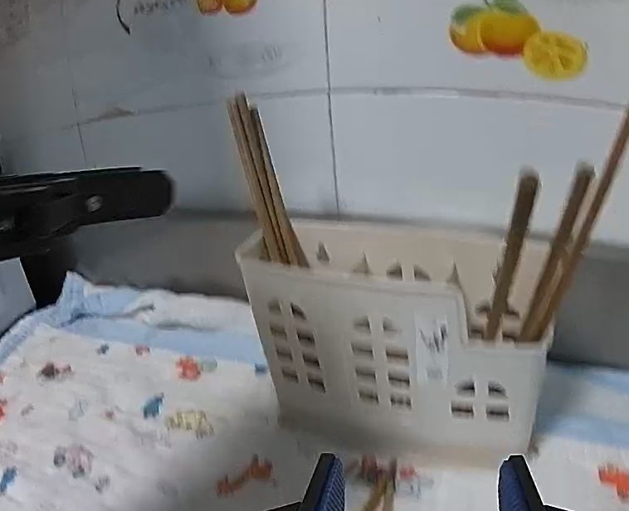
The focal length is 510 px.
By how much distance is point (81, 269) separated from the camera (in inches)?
24.43

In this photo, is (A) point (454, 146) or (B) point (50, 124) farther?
(B) point (50, 124)

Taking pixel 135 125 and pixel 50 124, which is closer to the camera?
pixel 135 125

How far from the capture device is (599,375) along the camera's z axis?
357 mm

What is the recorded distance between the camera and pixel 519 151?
0.359m

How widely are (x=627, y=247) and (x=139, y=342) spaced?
472 mm

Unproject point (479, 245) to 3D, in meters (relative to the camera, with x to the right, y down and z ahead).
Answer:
(0.101, -0.008, 0.306)

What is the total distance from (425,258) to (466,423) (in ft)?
0.361

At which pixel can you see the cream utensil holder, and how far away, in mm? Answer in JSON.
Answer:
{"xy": [394, 350], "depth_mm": 292}

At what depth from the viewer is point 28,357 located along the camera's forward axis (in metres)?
0.525

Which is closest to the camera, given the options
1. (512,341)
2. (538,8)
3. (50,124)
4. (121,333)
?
(512,341)

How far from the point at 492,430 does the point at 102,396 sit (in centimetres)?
35.0

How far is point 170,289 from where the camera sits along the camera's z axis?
1.818 ft

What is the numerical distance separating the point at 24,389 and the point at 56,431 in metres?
0.100

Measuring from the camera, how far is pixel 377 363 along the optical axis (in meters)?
0.303

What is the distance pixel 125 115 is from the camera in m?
0.517

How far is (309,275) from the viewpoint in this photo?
295 mm

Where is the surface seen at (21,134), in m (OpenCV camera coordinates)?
(-0.412, -0.180, 0.616)
